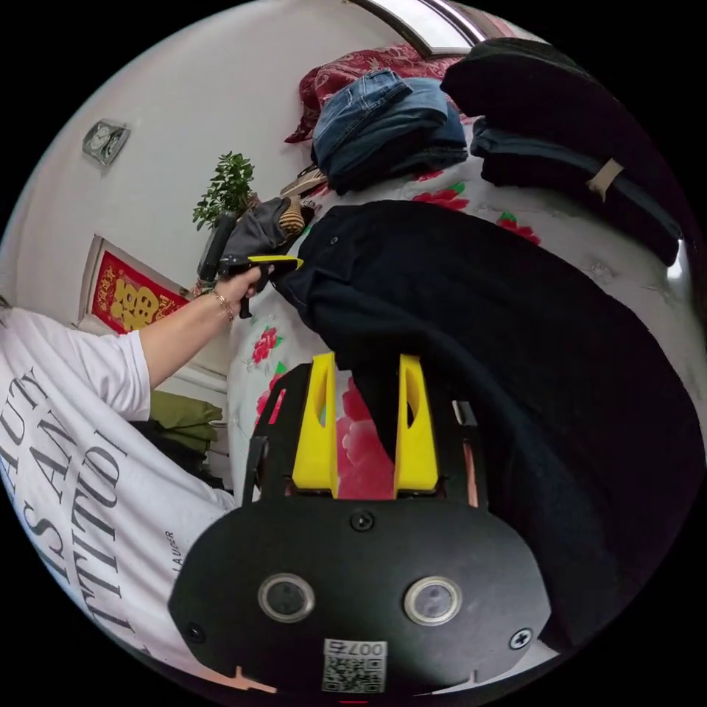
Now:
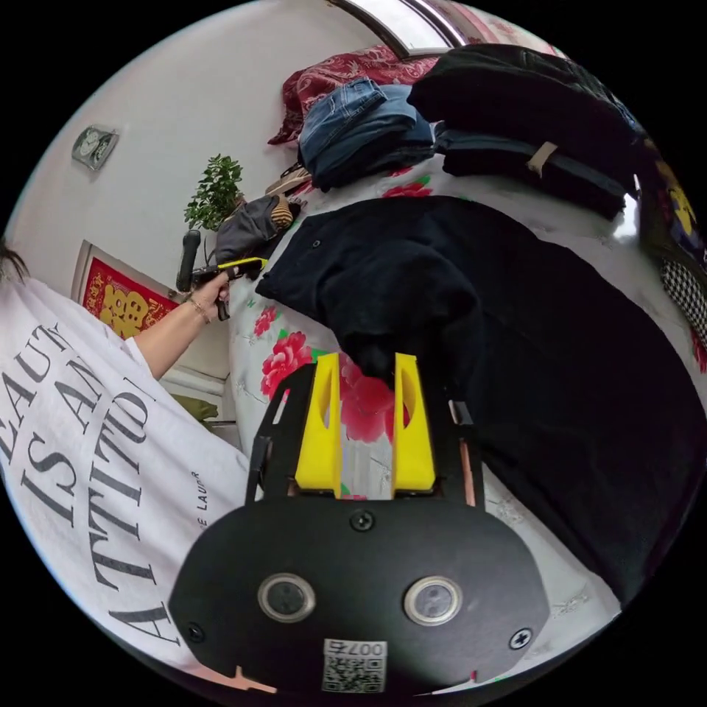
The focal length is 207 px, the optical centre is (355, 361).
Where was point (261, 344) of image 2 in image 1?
[257, 374]
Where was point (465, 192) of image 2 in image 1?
[508, 207]
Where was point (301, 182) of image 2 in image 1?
[317, 183]
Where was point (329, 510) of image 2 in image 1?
on the gripper
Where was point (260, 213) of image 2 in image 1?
[268, 218]
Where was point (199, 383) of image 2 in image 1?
[209, 381]
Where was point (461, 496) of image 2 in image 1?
on the gripper
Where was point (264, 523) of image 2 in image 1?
on the gripper
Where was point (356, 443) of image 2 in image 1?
hidden
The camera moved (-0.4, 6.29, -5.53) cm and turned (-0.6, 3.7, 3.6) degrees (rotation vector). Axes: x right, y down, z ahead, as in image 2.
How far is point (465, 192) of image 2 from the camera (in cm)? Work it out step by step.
Same point in image 1: (508, 207)
Lens distortion: too large to triangulate
Estimated depth ≈ 25.3 cm
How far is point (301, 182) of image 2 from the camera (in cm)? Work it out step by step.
Same point in image 1: (317, 183)
Lens distortion: too large to triangulate
Estimated depth ≈ 69.5 cm
